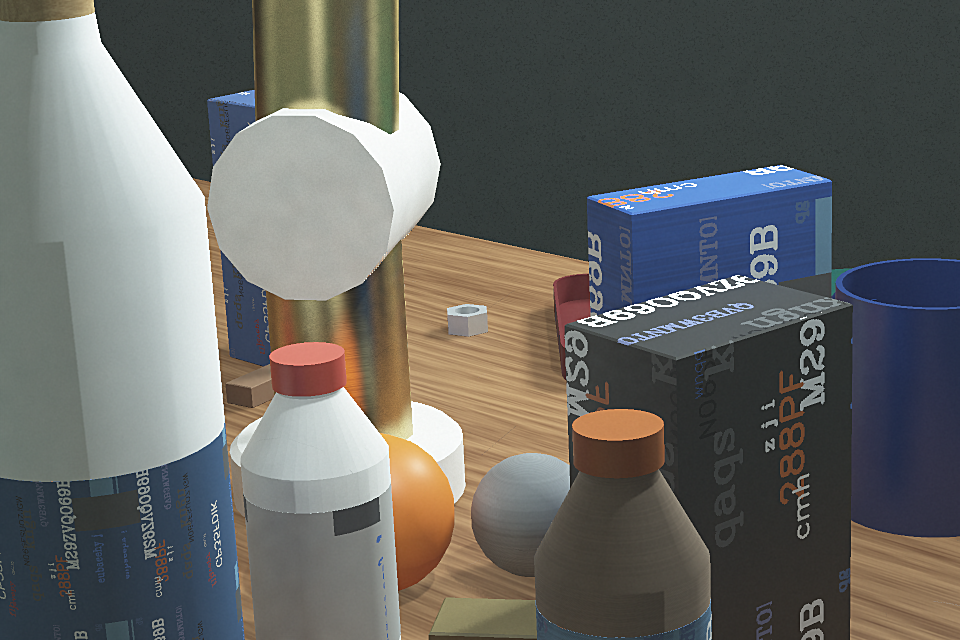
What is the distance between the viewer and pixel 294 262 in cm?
92.0

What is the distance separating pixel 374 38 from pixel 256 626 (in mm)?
283

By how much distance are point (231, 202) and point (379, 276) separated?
3.19 inches

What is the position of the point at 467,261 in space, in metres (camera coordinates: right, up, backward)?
(-0.009, 0.043, -1.440)

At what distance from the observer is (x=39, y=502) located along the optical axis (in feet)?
2.021

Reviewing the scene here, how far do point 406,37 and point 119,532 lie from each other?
2.894 m

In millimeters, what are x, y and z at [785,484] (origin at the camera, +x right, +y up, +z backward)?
(116, -62, -741)

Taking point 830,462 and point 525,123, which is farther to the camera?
point 525,123

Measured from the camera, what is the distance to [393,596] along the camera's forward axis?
0.801m

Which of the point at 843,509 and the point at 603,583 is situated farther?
the point at 843,509

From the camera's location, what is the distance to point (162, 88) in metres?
3.463

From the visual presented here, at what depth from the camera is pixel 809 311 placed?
2.417 ft

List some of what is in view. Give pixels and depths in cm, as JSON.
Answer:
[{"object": "nut", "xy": [467, 320], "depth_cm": 125.7}]

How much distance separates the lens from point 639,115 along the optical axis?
3.520m

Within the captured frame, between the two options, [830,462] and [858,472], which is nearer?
[830,462]

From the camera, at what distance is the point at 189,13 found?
11.245 feet

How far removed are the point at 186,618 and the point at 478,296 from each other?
724mm

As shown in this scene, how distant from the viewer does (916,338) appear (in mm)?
895
